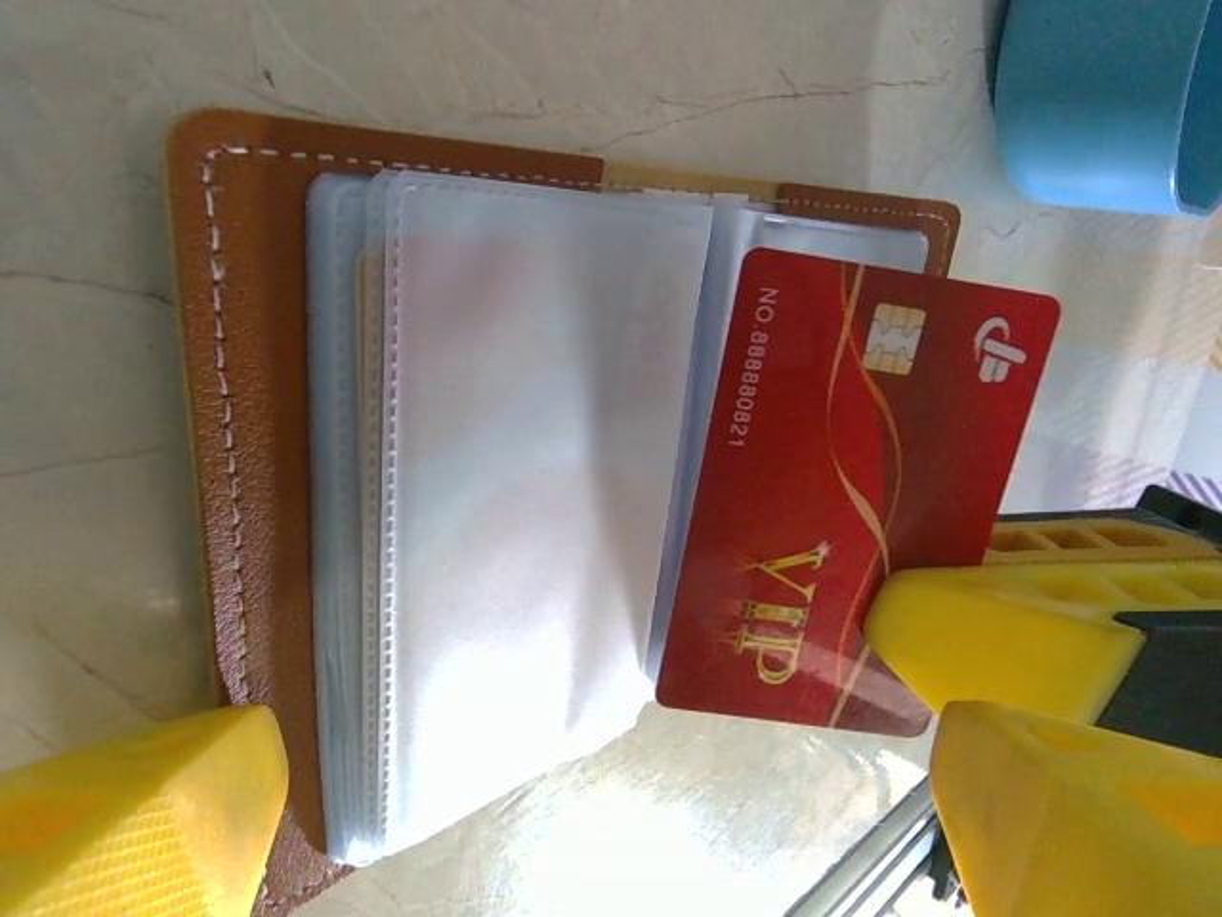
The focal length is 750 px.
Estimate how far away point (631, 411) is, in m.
0.12
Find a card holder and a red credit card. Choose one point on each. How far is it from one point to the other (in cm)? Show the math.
Card holder: at (243, 167), depth ≈ 7.7 cm
Red credit card: at (875, 390), depth ≈ 12.4 cm
Difference across the image ≈ 8.5 cm
Depth difference = 12.4 − 7.7 = 4.7 cm
Total distance = √(difference across the image² + depth difference²) = √(8.5² + 4.7²) = 9.7 cm
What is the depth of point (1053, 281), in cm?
26.7
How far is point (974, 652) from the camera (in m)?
0.12
